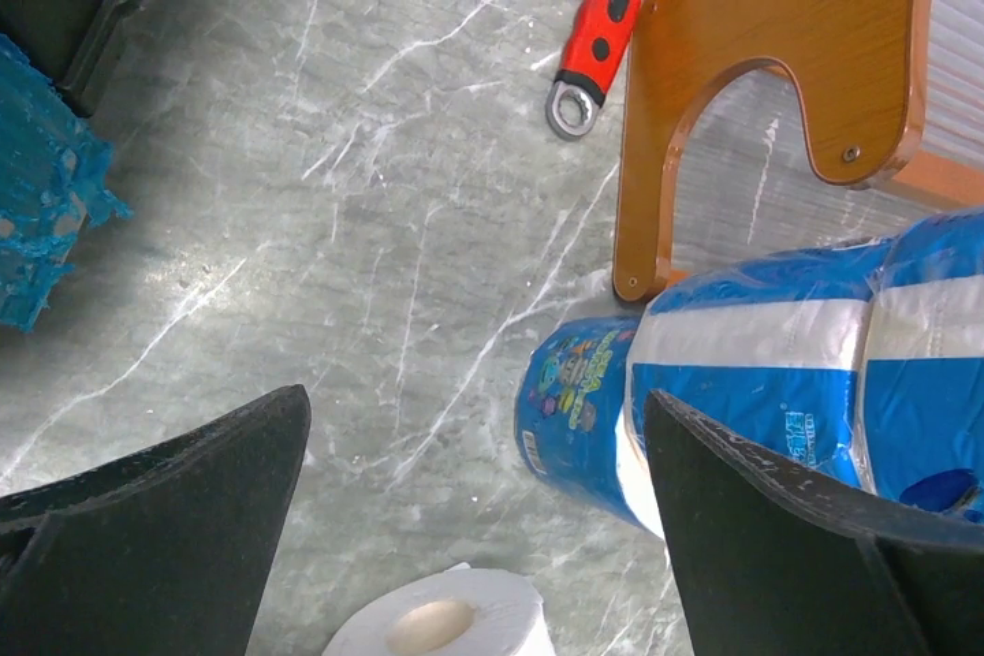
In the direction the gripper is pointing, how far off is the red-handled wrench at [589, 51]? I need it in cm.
26.7 cm
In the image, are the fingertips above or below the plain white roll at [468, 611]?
above
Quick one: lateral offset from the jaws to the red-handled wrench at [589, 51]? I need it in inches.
2.3 in to the right
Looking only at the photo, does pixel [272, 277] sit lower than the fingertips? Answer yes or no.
no
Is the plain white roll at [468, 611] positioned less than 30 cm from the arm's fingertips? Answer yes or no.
yes
